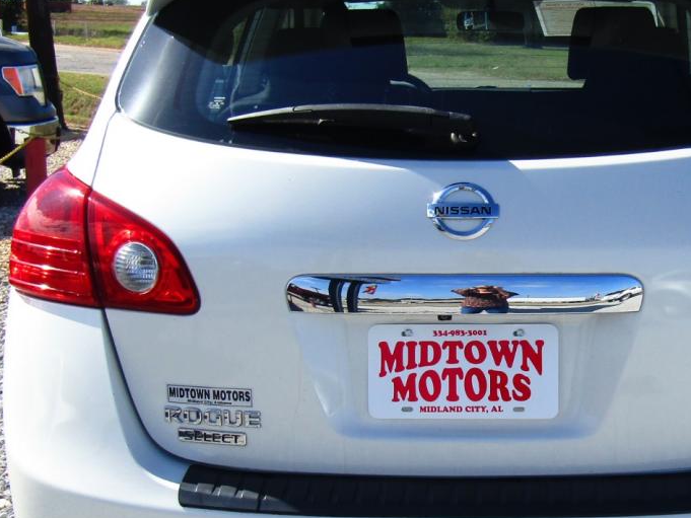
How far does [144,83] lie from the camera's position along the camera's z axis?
2.47m

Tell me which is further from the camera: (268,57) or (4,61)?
(4,61)

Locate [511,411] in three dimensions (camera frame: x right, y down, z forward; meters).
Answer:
(0.30, 0.27, 2.11)

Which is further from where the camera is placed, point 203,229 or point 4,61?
point 4,61

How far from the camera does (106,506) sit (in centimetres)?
222

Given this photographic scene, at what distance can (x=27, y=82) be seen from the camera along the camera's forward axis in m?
9.88

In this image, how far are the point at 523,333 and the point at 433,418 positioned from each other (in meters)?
0.22

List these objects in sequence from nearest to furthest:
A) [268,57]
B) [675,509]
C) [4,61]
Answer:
[675,509] < [268,57] < [4,61]

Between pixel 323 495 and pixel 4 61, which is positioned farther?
pixel 4 61

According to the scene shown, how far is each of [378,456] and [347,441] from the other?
63 mm

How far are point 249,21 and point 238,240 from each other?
0.56 metres

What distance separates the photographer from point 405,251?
211 cm

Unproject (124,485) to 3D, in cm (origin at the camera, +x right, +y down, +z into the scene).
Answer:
(-40, 41, 222)

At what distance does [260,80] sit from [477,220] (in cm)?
56

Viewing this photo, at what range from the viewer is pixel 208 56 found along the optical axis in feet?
7.99

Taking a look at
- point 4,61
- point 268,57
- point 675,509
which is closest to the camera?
point 675,509

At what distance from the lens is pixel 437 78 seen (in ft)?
8.21

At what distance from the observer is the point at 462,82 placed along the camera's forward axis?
254cm

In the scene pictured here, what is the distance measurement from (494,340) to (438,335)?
0.33ft

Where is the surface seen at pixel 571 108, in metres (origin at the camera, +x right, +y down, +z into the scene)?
(0.42, -0.28, 2.22)

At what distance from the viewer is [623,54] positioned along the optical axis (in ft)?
7.60

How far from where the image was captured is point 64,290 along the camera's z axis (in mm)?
2340

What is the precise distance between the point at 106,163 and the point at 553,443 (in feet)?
3.31
